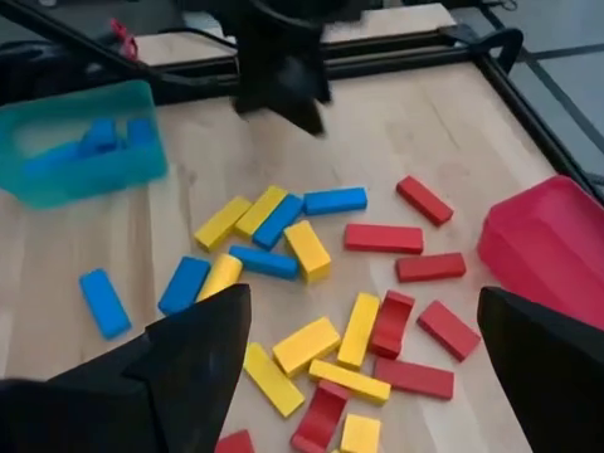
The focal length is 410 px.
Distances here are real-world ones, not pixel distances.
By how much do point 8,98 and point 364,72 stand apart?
1.710 ft

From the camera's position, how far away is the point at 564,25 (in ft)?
7.49

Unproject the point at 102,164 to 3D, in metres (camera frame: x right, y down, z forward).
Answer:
(-0.229, -0.072, 0.485)

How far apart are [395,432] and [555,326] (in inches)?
13.35

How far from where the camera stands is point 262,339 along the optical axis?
0.42 meters

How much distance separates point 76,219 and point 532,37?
2549 mm

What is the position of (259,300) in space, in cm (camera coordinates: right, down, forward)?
(-4.5, 8.0, 44.5)

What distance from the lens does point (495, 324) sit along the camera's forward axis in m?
0.10

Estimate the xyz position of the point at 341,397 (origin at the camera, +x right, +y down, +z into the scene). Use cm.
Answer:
(3.6, 15.3, 36.2)

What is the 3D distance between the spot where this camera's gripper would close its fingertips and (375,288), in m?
0.35

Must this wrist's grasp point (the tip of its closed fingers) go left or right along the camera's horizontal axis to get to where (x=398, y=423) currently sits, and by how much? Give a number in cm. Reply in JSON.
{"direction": "right", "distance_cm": 7.2}

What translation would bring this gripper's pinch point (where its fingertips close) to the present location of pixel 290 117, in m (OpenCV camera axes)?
(-0.028, -0.117, 0.262)

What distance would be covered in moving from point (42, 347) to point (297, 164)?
1.156ft

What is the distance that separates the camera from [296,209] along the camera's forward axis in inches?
19.50

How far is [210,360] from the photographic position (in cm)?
8.0

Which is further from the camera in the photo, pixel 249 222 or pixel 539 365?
pixel 249 222

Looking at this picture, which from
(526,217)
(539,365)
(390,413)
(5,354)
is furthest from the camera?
(526,217)

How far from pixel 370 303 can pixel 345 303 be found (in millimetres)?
30

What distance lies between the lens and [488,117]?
601mm

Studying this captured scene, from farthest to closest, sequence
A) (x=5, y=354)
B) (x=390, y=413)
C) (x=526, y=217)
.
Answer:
(x=526, y=217) → (x=5, y=354) → (x=390, y=413)

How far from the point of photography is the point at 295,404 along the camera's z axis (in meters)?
0.37

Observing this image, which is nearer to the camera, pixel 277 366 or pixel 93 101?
pixel 277 366

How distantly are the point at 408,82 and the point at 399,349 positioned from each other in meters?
0.45

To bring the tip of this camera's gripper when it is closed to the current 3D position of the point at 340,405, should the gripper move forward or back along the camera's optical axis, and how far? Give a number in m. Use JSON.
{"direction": "forward", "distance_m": 0.258}

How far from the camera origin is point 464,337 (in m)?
0.40

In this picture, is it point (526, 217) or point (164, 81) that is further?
point (164, 81)

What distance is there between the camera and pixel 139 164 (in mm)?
505
